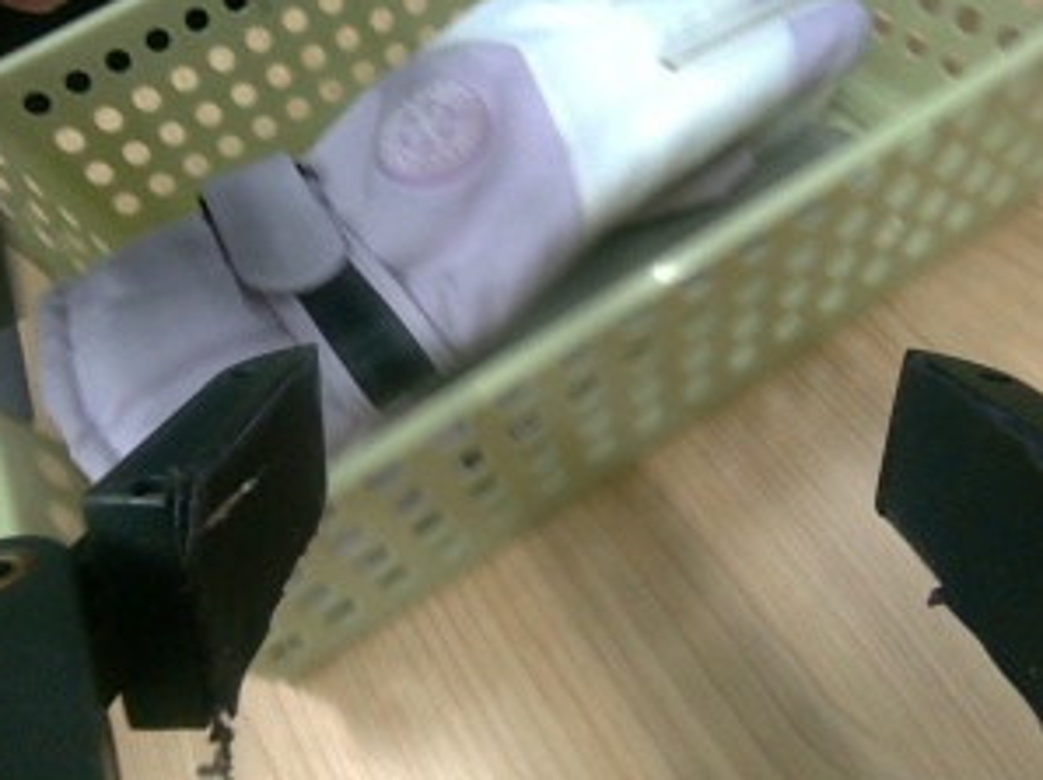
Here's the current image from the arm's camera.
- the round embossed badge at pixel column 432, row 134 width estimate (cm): 3.0
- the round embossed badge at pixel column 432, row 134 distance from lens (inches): 7.5
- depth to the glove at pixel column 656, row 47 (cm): 19.3
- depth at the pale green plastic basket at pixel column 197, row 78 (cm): 27.1
